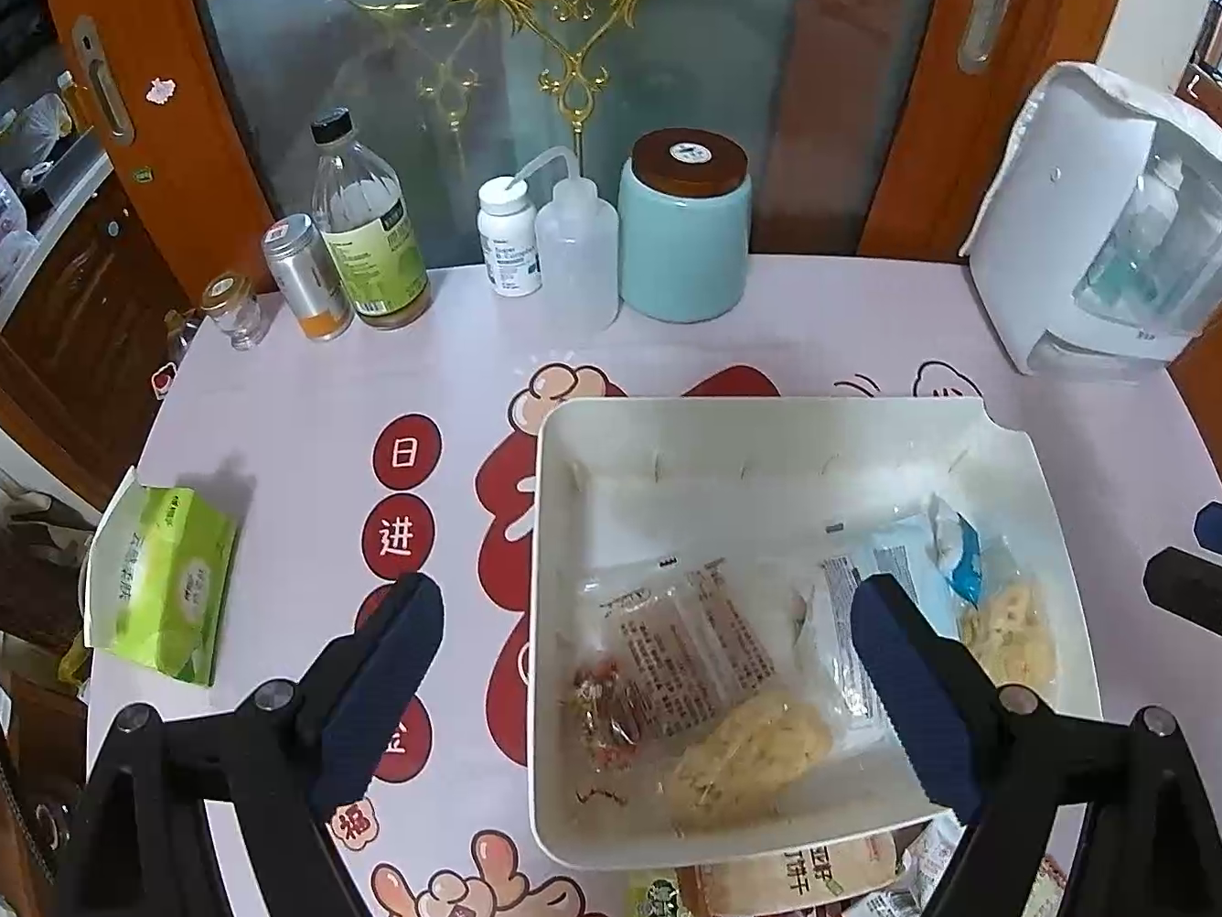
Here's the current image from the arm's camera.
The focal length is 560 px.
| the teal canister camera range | 0.360 meters |
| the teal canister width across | 0.097 meters |
